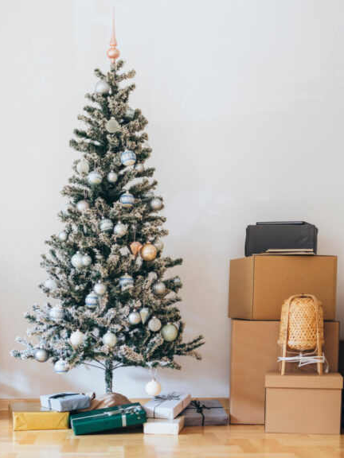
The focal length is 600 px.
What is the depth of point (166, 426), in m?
2.836
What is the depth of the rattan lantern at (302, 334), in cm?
289.1
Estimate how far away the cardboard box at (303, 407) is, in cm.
285.4
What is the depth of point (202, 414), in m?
3.027
